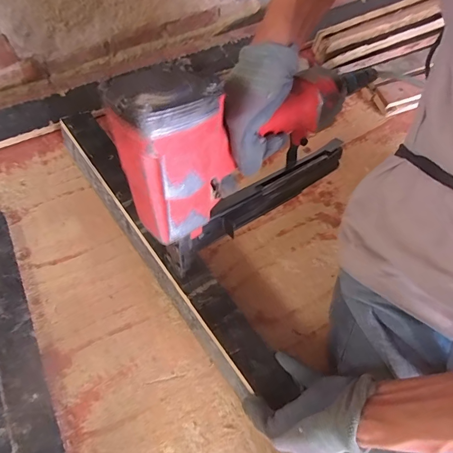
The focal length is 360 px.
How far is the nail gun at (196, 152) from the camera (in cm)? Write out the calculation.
Opposite edges: (104, 83), (371, 81)
Actual span ≈ 29.1 cm
Span in the image = √((371 - 104)² + (83 - 81)²) = 267 px
Distance = focal length × actual span / span in the image = 360 × 29.1 / 267 = 39.2 cm
